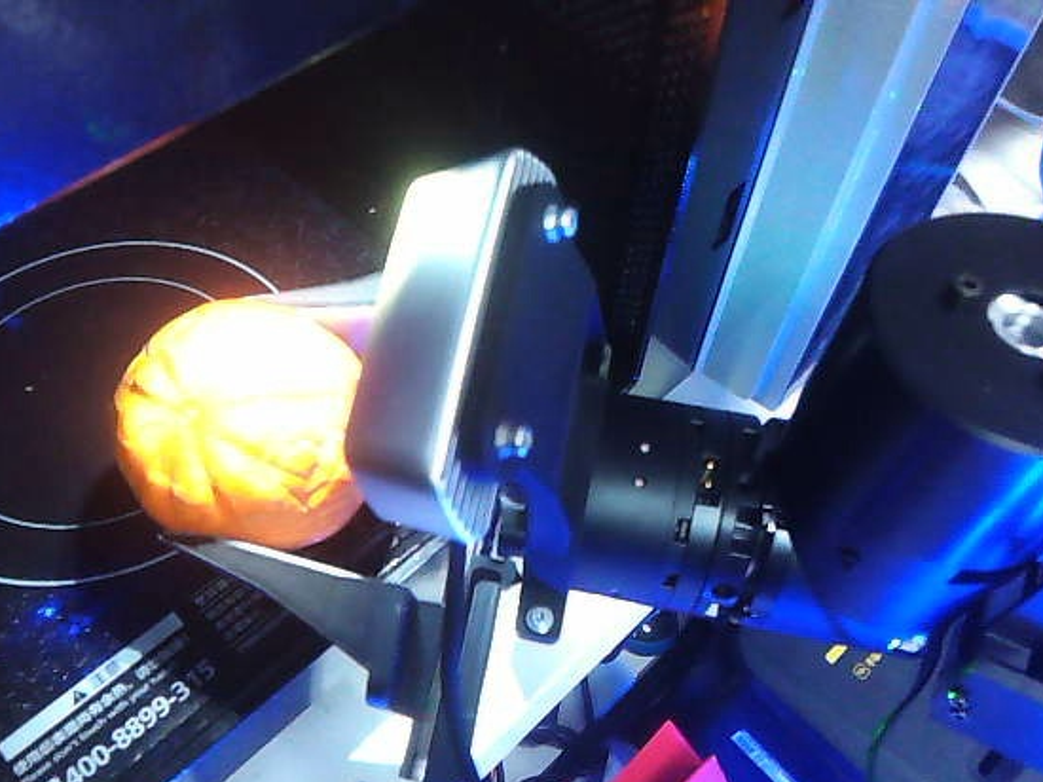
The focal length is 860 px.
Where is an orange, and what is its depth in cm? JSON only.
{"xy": [234, 399], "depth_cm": 22.5}
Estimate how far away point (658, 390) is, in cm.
35.5
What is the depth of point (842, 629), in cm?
20.8
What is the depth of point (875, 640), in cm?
20.7
